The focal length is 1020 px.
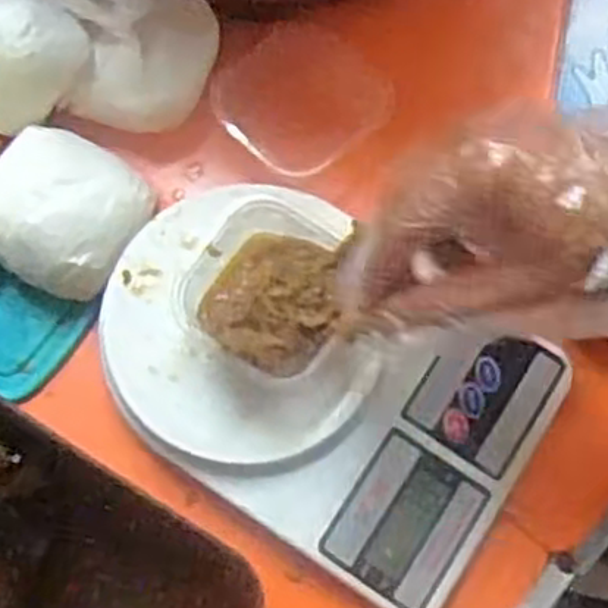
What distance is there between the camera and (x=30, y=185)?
504 millimetres

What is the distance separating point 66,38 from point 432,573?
0.319 m

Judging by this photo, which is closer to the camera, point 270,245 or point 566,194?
point 566,194

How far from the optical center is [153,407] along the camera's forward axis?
0.489 m

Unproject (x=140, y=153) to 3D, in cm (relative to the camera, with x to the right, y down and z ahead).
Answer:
(-9.2, -8.5, 56.6)

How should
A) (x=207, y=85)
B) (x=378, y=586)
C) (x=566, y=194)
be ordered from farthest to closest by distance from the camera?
(x=207, y=85) > (x=378, y=586) > (x=566, y=194)

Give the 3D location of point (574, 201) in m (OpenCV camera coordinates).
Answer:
(0.095, -0.036, 0.363)

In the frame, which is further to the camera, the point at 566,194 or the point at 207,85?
the point at 207,85

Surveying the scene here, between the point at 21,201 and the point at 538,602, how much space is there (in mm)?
316

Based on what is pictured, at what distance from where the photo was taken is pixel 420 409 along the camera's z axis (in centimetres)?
50.3

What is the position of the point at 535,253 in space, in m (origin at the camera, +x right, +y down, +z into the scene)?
(0.083, -0.019, 0.373)

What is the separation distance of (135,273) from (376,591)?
19.0cm

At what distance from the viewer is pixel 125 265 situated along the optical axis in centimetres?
50.5

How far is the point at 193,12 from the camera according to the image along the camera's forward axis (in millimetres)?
536

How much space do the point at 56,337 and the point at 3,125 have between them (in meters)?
0.119

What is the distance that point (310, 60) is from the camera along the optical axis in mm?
559

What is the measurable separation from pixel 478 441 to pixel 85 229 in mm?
217

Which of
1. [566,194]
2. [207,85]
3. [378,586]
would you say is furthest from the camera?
[207,85]

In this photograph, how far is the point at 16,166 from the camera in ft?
1.680

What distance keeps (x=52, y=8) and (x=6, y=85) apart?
0.047 meters

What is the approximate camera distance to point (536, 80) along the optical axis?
585mm

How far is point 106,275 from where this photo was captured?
0.508 metres
